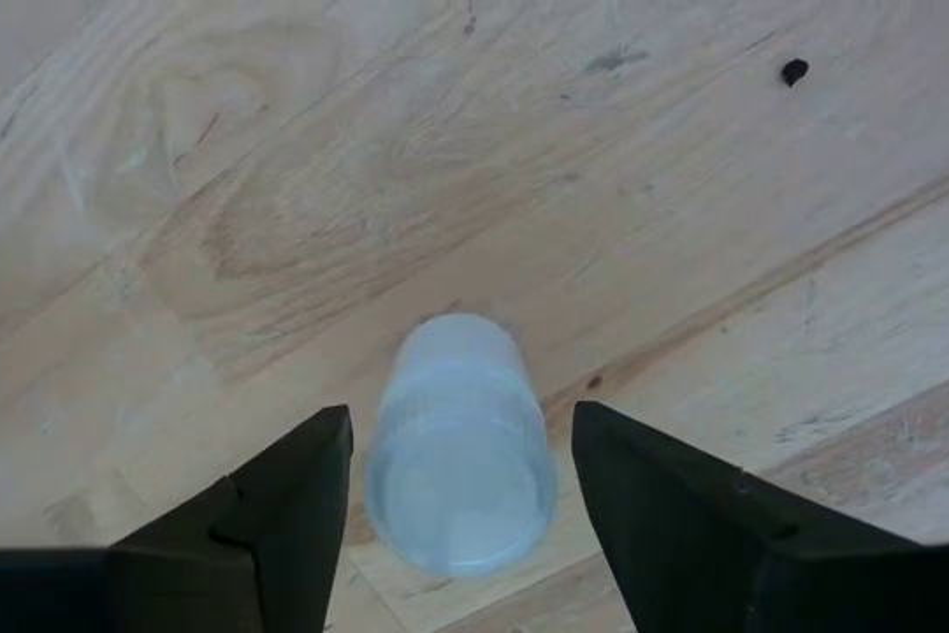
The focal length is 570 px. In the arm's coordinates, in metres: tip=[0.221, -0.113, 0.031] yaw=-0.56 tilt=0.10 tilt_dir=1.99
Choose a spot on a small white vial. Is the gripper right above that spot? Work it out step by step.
Small white vial: at (459, 449)
Where the gripper would land: (463, 421)
Offset right in the image ≈ -0.001 m
Offset up in the image ≈ 0.002 m
Image right, in the arm's axes = (cos(yaw), sin(yaw)) = (cos(-0.56), sin(-0.56)) = (0.847, -0.531)
Image up, in the arm's axes = (-sin(yaw), cos(yaw)) = (0.531, 0.847)
Move = offset right * image right + offset up * image up = -0.001 * (0.847, -0.531) + 0.002 * (0.531, 0.847) = (0.000, 0.002) m
Target = tip + move = (0.221, -0.113) + (0.000, 0.002) = (0.221, -0.111) m
Length of the move = sqrt(0.000^2 + 0.002^2) = 0.002 m
Lined up (within 0.02 m)? 0.002 < 0.02, so yes
